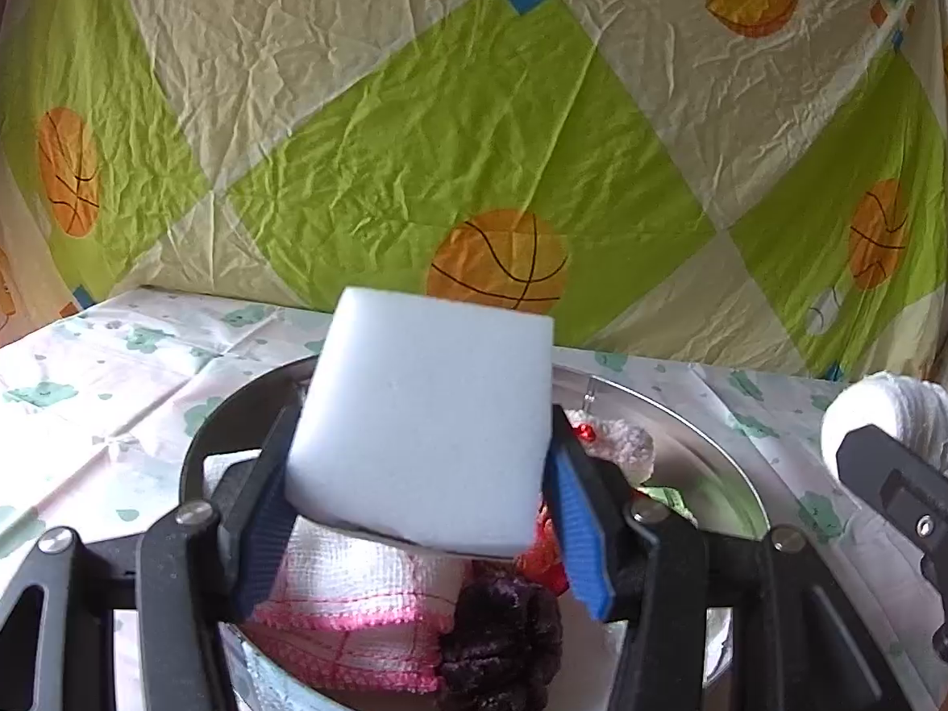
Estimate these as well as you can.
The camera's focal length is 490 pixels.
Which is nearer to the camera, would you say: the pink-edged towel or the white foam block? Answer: the white foam block
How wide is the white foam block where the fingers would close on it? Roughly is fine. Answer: about 5 cm
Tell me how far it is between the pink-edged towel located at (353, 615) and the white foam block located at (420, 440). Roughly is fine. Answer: about 8 cm
